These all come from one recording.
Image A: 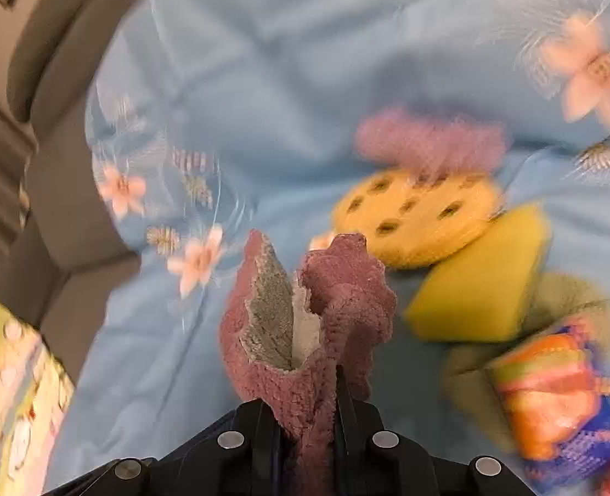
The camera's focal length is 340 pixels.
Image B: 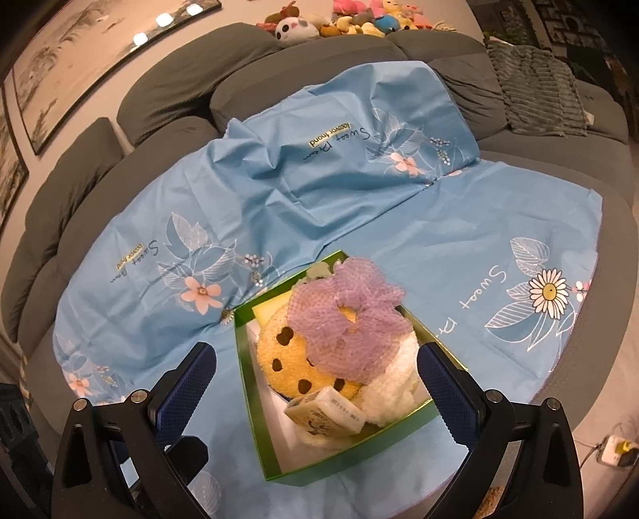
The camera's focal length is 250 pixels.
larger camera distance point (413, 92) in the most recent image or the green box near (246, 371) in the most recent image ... Point (413, 92) in the most recent image.
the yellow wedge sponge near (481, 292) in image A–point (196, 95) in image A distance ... 34.0 cm.
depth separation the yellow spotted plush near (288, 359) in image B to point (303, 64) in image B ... 27.5 cm.
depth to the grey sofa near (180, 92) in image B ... 48.6 cm.
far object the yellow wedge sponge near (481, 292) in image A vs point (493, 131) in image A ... Point (493, 131) in image A.
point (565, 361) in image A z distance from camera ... 10.2 cm.
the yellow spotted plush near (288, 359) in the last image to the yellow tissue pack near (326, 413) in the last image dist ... 7.9 cm.
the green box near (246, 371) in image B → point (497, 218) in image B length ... 44.8 cm.
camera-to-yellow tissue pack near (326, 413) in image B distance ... 17.5 cm.
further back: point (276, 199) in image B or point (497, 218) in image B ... Point (276, 199) in image B.
